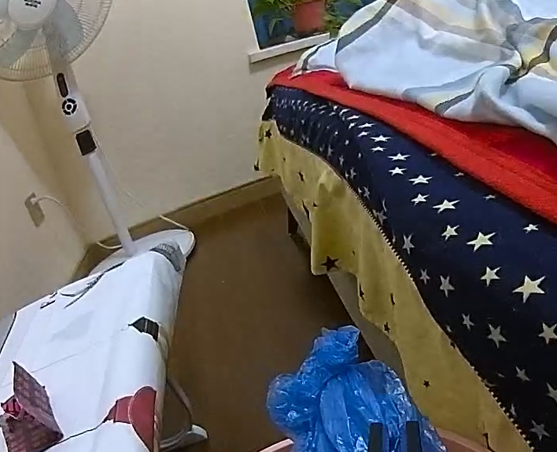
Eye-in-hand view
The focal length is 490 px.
Prompt: Please tell me the depth of point 485,329 as seen from the camera.
A: 1.0 in
B: 7.8 in
C: 3.9 in
D: 2.0 in
Response: B

Prompt: Is point 239,212 more than 50 in from where the picture was taken?
A: No
B: Yes
Response: B

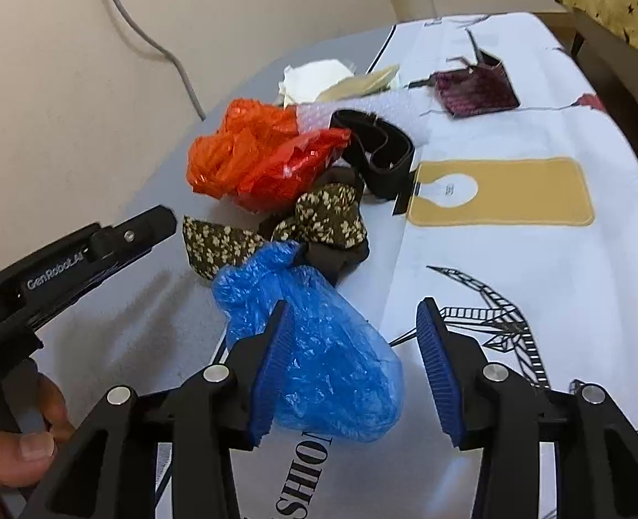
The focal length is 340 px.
Prompt: Please tell me the depth of point 473,465 as seen from the camera.
A: 4.0 in
B: 8.6 in
C: 5.9 in
Response: A

Prompt: Is point 330,421 more than 9.6 in from where the picture was taken?
A: Yes
B: No
Response: B

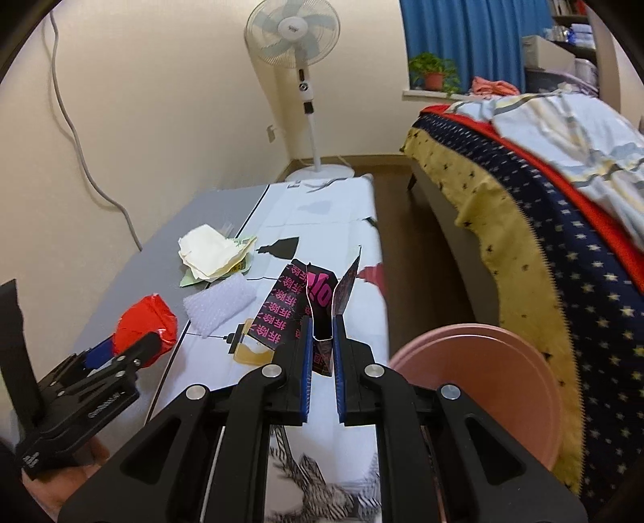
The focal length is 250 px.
Prompt: Please tell me the depth of point 155,327 as seen from the camera.
A: 4.5 in
B: 7.1 in
C: 2.9 in
Response: B

Prompt: Is point 142,255 more than 7.1 in from where the picture was taken?
A: Yes
B: No
Response: A

